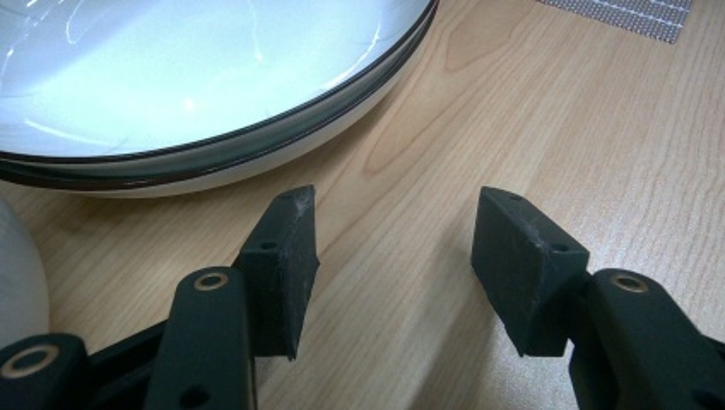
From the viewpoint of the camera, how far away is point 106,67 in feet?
0.46

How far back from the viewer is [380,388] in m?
0.09

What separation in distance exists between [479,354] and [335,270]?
45 mm

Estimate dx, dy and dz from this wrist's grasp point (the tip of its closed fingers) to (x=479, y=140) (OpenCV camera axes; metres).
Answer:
(0.031, -0.030, 0.017)

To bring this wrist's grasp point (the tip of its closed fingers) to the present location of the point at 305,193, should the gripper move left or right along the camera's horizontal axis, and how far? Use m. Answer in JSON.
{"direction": "left", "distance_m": 0.024}

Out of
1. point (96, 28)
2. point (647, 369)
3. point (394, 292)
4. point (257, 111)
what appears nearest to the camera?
point (647, 369)

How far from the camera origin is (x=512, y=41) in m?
0.16

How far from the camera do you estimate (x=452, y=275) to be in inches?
4.19

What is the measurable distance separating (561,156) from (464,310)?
0.07 m

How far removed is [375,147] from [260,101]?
4.2 centimetres

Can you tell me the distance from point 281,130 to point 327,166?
40 mm

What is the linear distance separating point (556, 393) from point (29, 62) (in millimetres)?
200

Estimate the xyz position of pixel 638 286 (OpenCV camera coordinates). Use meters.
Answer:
(0.049, 0.014, 0.065)

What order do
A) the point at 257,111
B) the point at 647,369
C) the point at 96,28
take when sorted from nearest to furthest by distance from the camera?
the point at 647,369 → the point at 257,111 → the point at 96,28

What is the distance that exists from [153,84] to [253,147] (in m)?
0.07

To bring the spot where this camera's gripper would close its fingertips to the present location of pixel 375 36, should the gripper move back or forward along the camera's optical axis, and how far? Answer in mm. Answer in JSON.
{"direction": "forward", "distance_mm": 22}

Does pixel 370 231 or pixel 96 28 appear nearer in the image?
pixel 370 231

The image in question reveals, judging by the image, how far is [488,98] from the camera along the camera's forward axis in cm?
14.0

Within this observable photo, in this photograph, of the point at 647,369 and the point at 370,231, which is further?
the point at 370,231

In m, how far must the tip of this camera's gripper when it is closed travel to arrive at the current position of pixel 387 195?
0.01

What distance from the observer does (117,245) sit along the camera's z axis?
115 mm

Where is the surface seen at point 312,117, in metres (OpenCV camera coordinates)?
(-0.012, -0.022, 0.091)

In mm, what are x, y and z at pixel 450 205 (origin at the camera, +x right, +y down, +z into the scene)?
(28, 0, 118)

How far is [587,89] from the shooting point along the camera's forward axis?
140 millimetres

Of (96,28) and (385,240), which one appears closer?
(385,240)

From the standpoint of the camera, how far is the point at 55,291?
0.356 feet

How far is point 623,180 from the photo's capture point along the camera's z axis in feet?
0.39
